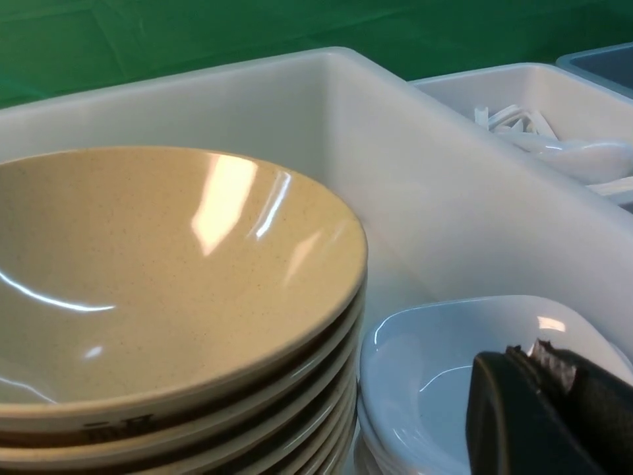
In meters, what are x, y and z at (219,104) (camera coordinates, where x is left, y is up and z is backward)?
(0.096, 0.133, -0.593)

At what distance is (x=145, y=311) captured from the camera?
33.5cm

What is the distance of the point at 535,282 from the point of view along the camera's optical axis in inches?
15.28

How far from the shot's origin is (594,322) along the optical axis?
346 millimetres

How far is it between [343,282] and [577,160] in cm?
43.6

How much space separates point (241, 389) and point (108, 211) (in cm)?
19.3

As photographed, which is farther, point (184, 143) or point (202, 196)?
point (184, 143)

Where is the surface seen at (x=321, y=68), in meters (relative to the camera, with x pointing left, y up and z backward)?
(-0.005, 0.171, -0.605)

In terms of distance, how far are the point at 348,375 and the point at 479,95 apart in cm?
51.1

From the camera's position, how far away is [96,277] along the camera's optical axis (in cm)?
34.1

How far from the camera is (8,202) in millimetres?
322

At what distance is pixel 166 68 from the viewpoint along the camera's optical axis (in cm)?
61.8

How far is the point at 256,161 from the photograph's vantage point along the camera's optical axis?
0.349 m

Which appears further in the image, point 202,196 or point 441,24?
point 441,24

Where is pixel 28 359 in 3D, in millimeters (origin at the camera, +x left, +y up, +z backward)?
(145, -62, -295)

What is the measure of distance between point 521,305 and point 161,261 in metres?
0.213

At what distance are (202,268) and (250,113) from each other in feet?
0.976

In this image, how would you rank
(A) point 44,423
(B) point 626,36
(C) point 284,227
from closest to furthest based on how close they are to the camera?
(A) point 44,423 < (C) point 284,227 < (B) point 626,36

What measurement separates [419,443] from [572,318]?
0.123 metres

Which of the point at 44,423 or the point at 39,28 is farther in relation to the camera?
the point at 39,28

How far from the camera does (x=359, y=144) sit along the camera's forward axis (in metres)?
0.590

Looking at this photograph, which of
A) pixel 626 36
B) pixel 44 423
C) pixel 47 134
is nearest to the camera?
pixel 44 423

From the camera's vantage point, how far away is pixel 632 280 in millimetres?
317
